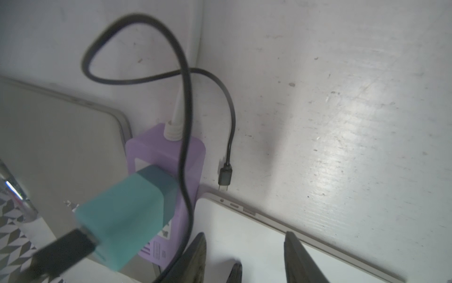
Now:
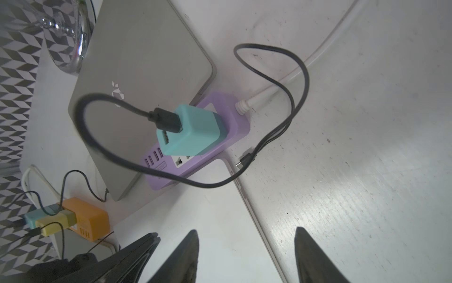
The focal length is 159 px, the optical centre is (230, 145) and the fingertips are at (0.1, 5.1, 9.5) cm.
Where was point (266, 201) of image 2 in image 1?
[277, 200]
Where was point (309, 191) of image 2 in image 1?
[314, 158]
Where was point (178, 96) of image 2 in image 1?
[115, 170]
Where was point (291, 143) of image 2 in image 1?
[254, 124]
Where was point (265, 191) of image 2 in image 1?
[268, 192]
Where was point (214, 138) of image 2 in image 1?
[162, 200]
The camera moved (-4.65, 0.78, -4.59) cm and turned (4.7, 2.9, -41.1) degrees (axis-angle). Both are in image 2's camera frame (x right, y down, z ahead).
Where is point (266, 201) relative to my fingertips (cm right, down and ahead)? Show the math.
Match in image 1: (277, 200)
Lens distortion: small
With the camera's turn undone = (277, 200) rotated by (-4.7, -2.9, 41.1) degrees = (217, 229)
Disparity in x = 217 − 266 = -49 px
Pixels from centre = 217 − 230 = -13 px
Depth = (focal length × move right − pixels from centre × move ahead) ÷ disparity = (159 × (-4.65) − (-13) × (-4.59)) ÷ (-49) = (-739.35 − 59.67) ÷ (-49) = -799.02 ÷ (-49) = 16.3 cm
Right of the camera ≈ 3.6 cm
Down from the camera ≈ 5.4 cm
From the fingertips = (right, down, depth) − fingertips = (3.6, 5.4, 16.3) − (0.1, 5.1, 9.5) = (3.5, 0.3, 6.8) cm
Would the fingertips close on that exact spot? no
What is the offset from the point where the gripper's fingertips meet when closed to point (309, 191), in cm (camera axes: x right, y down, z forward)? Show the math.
Match in image 1: (314, 158)
Lens distortion: small
With the camera's turn undone = (314, 158) rotated by (-4.7, -2.9, 41.1) degrees = (273, 219)
Disparity in x = 273 − 309 = -36 px
Pixels from centre = 273 − 230 = 43 px
Depth = (focal length × move right − pixels from centre × move ahead) ÷ disparity = (159 × (-4.65) − 43 × (-4.59)) ÷ (-36) = (-739.35 − (-197.37)) ÷ (-36) = -541.98 ÷ (-36) = 15.1 cm
Right of the camera ≈ 7.5 cm
Down from the camera ≈ 4.1 cm
From the fingertips = (right, down, depth) − fingertips = (7.5, 4.1, 15.1) − (0.1, 5.1, 9.5) = (7.4, -1.0, 5.6) cm
Would the fingertips close on that exact spot? no
